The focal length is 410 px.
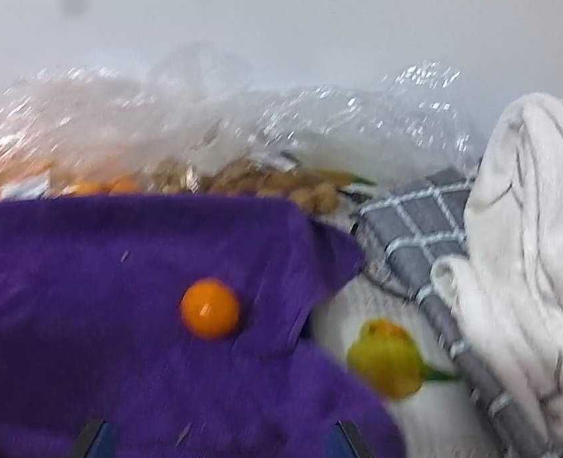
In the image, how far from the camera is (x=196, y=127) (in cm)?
32.9

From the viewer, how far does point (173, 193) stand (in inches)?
12.10

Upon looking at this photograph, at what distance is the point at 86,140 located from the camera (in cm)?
33.4

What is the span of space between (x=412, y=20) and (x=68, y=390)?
419 mm

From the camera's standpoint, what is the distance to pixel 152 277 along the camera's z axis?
0.909ft

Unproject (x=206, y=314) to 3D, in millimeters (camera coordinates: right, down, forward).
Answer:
(-42, 48, 228)

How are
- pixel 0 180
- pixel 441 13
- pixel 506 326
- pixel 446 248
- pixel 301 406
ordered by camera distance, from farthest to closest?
pixel 441 13, pixel 0 180, pixel 446 248, pixel 506 326, pixel 301 406

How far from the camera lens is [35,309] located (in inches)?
9.53

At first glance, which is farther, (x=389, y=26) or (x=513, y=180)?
(x=389, y=26)

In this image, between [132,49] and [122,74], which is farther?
[132,49]

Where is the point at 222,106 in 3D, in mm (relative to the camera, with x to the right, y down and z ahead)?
(-45, -102, 330)

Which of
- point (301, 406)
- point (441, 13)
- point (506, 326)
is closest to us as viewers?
point (301, 406)

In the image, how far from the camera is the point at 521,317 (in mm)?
209

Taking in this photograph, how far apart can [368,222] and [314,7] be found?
20.9 cm

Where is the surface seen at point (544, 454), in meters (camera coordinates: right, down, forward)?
(0.146, 0.106, 0.163)

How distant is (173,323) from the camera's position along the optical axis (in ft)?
0.797

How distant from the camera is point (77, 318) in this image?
24.1 centimetres

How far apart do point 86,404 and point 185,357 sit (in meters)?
0.063

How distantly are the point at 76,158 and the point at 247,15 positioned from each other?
0.666 ft

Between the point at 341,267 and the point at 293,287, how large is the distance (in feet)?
0.238

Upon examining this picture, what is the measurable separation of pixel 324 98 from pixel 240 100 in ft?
0.233

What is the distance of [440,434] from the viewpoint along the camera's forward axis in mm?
201

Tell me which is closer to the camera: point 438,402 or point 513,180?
point 438,402
